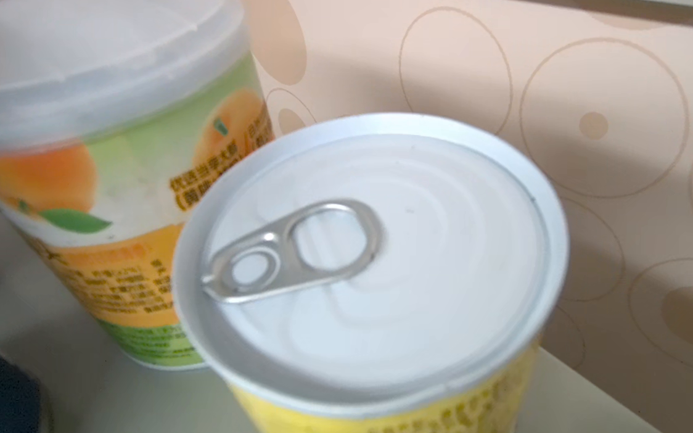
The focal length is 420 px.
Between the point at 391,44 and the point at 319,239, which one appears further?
the point at 391,44

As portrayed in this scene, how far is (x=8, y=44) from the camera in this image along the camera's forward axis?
9.9 centimetres

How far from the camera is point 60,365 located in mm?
144

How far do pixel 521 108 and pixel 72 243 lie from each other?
0.279 metres

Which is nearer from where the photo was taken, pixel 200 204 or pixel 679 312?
pixel 200 204

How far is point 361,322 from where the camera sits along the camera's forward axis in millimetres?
67

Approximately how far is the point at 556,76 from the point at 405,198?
0.755ft

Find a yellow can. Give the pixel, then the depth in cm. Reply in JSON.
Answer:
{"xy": [375, 329], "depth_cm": 6.5}

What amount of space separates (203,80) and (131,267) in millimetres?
47

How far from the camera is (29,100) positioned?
8.4 centimetres

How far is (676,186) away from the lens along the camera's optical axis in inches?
9.44

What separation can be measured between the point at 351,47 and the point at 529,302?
35.5cm

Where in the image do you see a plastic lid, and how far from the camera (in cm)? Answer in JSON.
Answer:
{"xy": [73, 71], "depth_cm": 8.7}

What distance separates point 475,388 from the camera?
58mm

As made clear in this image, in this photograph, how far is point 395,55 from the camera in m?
0.352

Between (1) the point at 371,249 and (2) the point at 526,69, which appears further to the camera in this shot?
(2) the point at 526,69

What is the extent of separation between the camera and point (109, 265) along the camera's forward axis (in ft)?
0.350

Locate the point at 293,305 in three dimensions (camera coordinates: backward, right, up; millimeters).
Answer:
(-72, -9, -15)

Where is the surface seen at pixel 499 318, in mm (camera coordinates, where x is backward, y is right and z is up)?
(-62, 24, -15)
